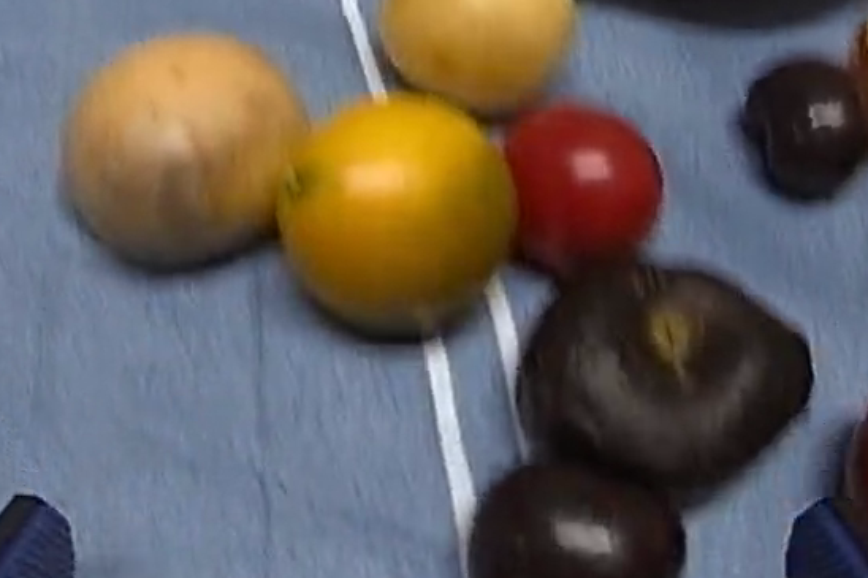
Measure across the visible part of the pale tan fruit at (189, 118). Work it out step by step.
True span ≈ 4.3 cm
Edge pixels: (138, 265), (219, 33)
Apparent span = √((219 − 138)² + (265 − 33)²) = 246 px
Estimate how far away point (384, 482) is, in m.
0.151
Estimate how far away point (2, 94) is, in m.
0.188
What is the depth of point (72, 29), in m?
0.202
